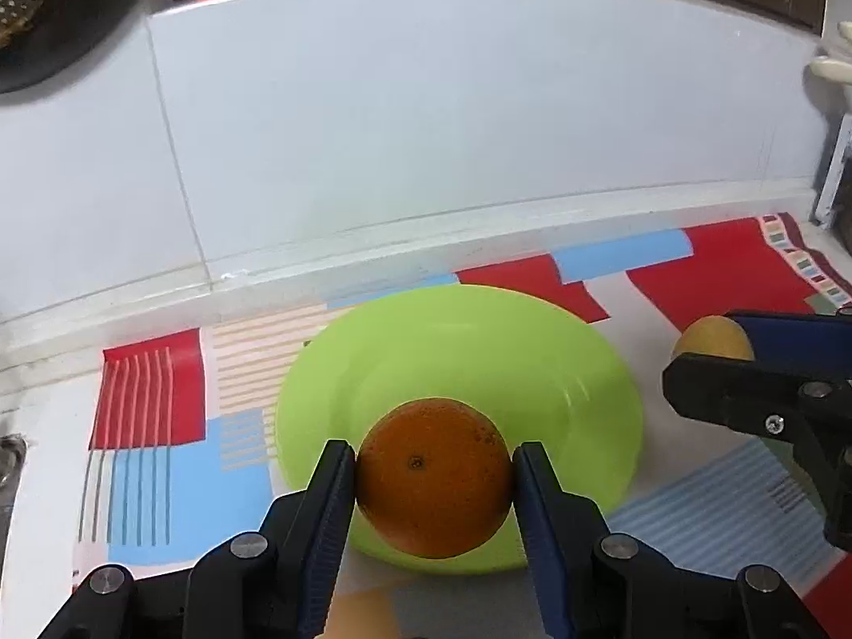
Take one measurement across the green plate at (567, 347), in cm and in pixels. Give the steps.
Physical span ≈ 22.0 cm
Opposite edges: (285, 379), (641, 405)
Span in the image = √((641 − 285)² + (405 − 379)²) = 357 px
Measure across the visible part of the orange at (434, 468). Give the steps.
Physical span ≈ 3.8 cm
Opposite edges: (434, 397), (434, 560)
Span in the image = 560 − 397 = 163 px
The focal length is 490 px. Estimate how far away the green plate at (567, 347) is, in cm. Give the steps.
Depth = focal length × physical span ÷ span in the image = 490 × 22.0 ÷ 357 = 30.2 cm
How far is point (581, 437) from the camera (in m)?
0.272
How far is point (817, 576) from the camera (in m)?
0.189
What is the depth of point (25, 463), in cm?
26.2
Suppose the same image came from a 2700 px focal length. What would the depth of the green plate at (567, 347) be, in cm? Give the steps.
Depth = focal length × physical span ÷ span in the image = 2700 × 22.0 ÷ 357 = 166.4 cm
